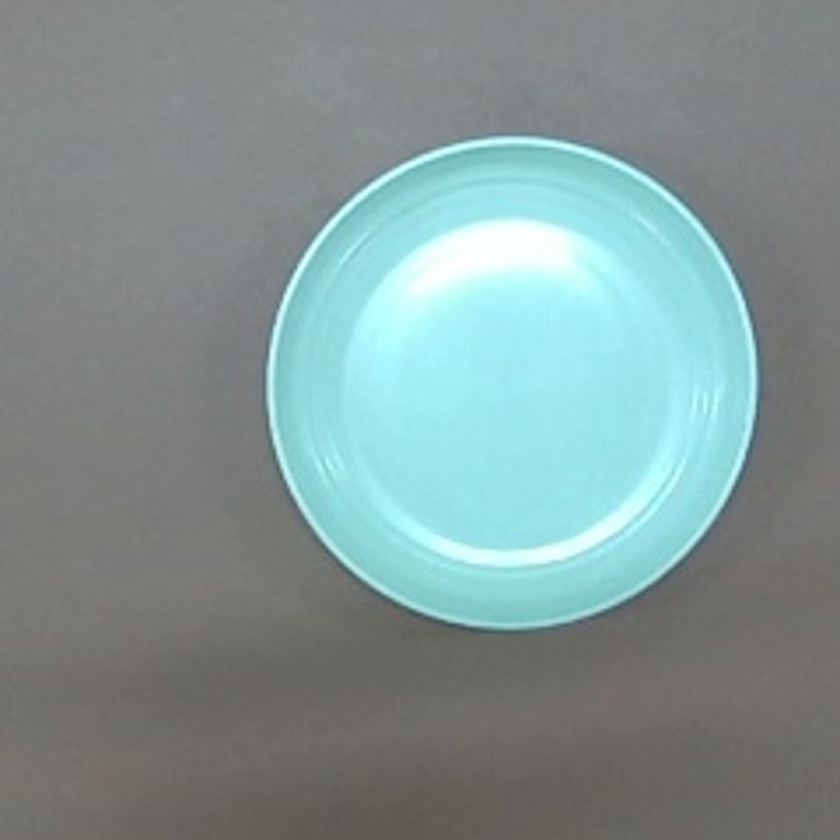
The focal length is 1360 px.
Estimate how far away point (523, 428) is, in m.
0.569
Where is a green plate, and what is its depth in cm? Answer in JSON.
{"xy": [512, 386], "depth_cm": 56.7}
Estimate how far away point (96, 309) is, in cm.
56.7
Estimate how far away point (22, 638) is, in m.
0.588
